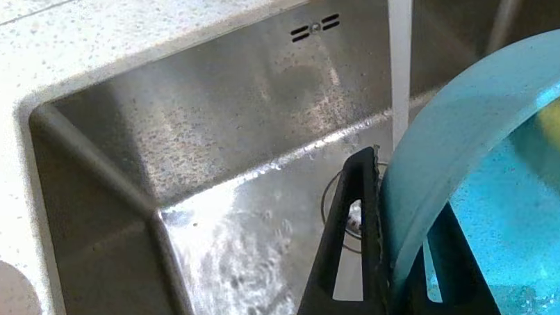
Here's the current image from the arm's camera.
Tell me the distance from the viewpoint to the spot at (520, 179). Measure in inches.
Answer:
Approximately 6 inches.
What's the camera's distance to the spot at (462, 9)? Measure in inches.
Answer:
Approximately 19 inches.
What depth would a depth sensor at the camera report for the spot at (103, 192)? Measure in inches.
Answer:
About 18 inches from the camera.
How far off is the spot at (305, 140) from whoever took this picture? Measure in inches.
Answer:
Maybe 22 inches.
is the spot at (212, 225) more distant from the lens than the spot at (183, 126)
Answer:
yes
